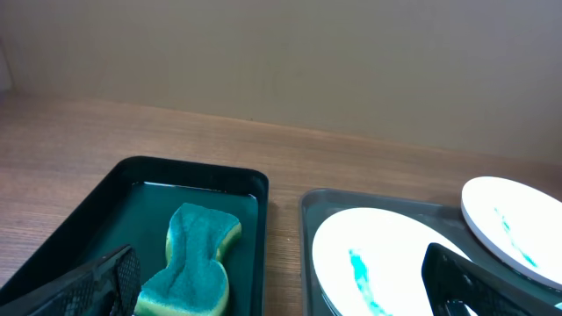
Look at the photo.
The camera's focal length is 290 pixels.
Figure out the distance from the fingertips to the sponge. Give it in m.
Around 0.168 metres.
